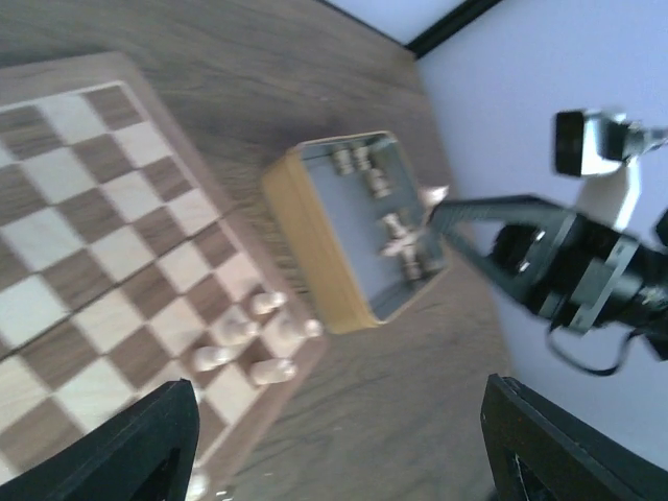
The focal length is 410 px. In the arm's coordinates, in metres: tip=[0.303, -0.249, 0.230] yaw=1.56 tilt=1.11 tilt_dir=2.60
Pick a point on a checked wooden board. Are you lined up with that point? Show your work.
Checked wooden board: at (128, 255)
Going straight down, the gripper lands at: (87, 430)
Offset right in the image ~ -0.001 m
Offset up in the image ~ 0.104 m
Image right, in the arm's axes = (cos(yaw), sin(yaw)) = (cos(1.56), sin(1.56)) = (0.011, 1.000)
Image up, in the arm's axes = (-sin(yaw), cos(yaw)) = (-1.000, 0.011)
Move = offset right * image right + offset up * image up = -0.001 * (0.011, 1.000) + 0.104 * (-1.000, 0.011) = (-0.104, 0.000) m
New position = tip + move = (0.303, -0.249) + (-0.104, 0.000) = (0.199, -0.249) m
Distance to move = sqrt((-0.104)**2 + 0.000**2) = 0.104 m
Lined up (within 0.02 m)? 0.104 >= 0.02, so no
